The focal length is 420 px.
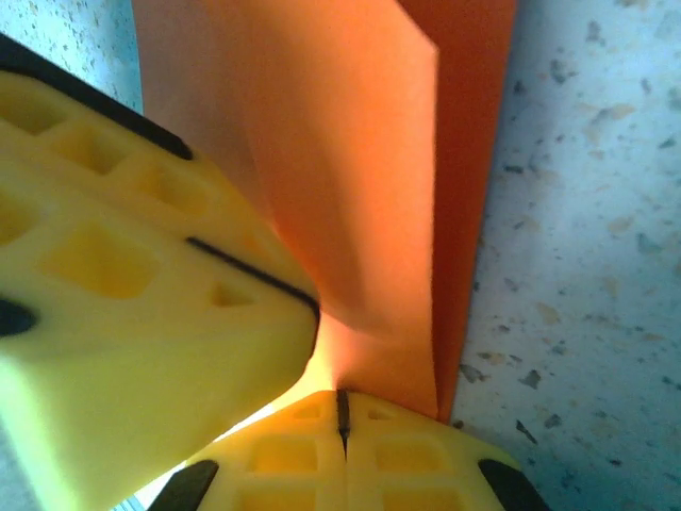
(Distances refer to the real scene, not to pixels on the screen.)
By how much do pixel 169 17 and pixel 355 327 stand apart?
0.251 feet

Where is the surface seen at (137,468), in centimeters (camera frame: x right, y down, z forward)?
(-2.6, 2.7, 5.2)

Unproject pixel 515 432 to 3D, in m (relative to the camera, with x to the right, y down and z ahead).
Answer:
(0.029, 0.028, 0.068)

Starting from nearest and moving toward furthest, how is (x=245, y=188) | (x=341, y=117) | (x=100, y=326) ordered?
(x=100, y=326) → (x=341, y=117) → (x=245, y=188)

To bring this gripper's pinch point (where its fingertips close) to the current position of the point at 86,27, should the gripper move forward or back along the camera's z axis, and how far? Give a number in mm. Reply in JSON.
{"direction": "forward", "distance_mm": 28}

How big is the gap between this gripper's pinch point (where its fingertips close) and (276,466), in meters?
0.025

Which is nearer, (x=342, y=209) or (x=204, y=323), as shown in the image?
(x=204, y=323)

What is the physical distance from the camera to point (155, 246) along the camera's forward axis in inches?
2.02

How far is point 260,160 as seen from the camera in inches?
3.26

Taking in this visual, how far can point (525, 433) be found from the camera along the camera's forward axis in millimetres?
67

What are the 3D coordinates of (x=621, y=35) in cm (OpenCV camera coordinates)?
(3.0, -2.4, 4.4)

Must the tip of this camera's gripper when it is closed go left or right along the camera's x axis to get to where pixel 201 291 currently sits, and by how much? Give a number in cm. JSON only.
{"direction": "left", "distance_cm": 1.8}

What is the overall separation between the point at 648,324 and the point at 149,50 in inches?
4.44

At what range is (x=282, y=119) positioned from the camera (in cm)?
7.2

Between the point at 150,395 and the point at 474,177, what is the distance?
4.8 centimetres

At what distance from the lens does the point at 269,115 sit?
0.074 m

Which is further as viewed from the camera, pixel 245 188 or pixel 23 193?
pixel 245 188

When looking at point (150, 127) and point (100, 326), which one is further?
point (150, 127)

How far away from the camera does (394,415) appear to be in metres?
0.078

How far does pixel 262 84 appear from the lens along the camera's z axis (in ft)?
0.237

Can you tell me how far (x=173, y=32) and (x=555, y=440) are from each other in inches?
4.20

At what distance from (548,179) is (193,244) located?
4.7 cm

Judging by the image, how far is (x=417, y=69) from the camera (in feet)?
0.173

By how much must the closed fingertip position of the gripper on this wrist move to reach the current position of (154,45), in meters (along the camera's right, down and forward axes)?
(-0.045, -0.085, 0.004)

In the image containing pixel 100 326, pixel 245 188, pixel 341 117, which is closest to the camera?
pixel 100 326

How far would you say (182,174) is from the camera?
0.067m

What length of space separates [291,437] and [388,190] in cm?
4.4
